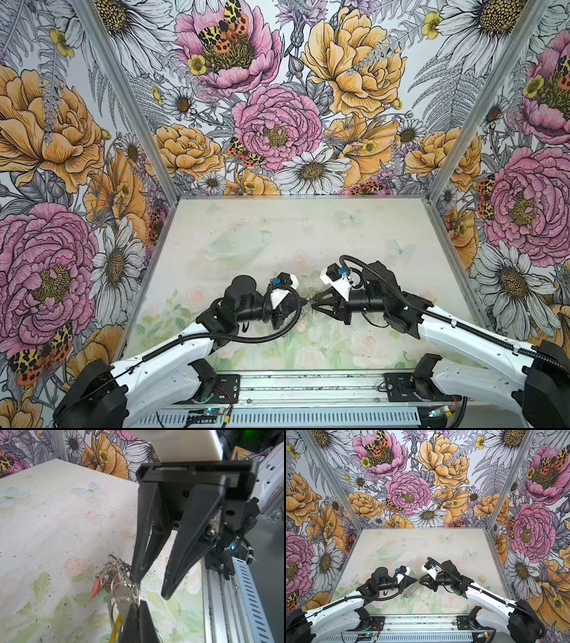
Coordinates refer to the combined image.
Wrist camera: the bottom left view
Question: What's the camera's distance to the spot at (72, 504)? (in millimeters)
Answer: 452 millimeters

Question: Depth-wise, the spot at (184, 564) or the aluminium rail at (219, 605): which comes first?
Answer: the spot at (184, 564)

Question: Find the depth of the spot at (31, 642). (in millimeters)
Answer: 211 millimeters

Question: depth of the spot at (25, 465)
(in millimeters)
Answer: 587 millimeters

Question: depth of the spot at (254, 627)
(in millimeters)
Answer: 287 millimeters

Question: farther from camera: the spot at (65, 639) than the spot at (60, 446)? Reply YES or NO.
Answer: NO

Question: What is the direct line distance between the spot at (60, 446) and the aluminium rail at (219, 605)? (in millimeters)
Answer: 904 millimeters

